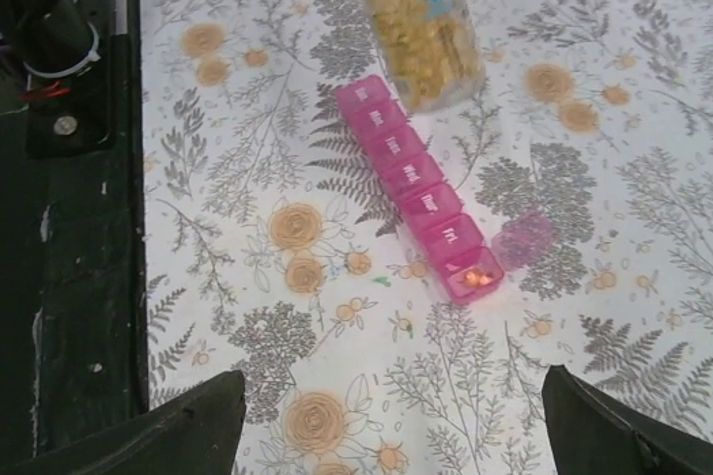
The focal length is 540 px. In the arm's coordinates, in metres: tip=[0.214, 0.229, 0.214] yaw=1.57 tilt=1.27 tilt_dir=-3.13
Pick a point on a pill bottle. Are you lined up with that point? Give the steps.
Pill bottle: at (421, 22)
Where the gripper would land if lowered straight down: (408, 469)
Offset right in the picture ~ 0.011 m
Offset up in the picture ~ 0.190 m
Picture right, in the arm's axes = (cos(yaw), sin(yaw)) = (cos(1.57), sin(1.57)) = (0.001, 1.000)
Picture up, in the arm's axes = (-sin(yaw), cos(yaw)) = (-1.000, 0.001)
Move = offset right * picture right + offset up * picture up = 0.011 * (0.001, 1.000) + 0.190 * (-1.000, 0.001) = (-0.190, 0.011) m
Target = tip + move = (0.214, 0.229) + (-0.190, 0.011) = (0.024, 0.240) m
Length of the move = sqrt((-0.190)**2 + 0.011**2) = 0.190 m
Lined up (within 0.02 m)? 0.190 >= 0.02, so no
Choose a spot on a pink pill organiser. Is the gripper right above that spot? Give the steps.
Pink pill organiser: at (448, 234)
Where the gripper would land if lowered straight down: (408, 469)
Offset right in the picture ~ 0.029 m
Offset up in the picture ~ 0.150 m
Picture right, in the arm's axes = (cos(yaw), sin(yaw)) = (cos(1.57), sin(1.57)) = (0.001, 1.000)
Picture up, in the arm's axes = (-sin(yaw), cos(yaw)) = (-1.000, 0.001)
Move = offset right * picture right + offset up * picture up = 0.029 * (0.001, 1.000) + 0.150 * (-1.000, 0.001) = (-0.150, 0.029) m
Target = tip + move = (0.214, 0.229) + (-0.150, 0.029) = (0.064, 0.258) m
Length of the move = sqrt((-0.150)**2 + 0.029**2) = 0.153 m
Lined up (within 0.02 m)? 0.153 >= 0.02, so no
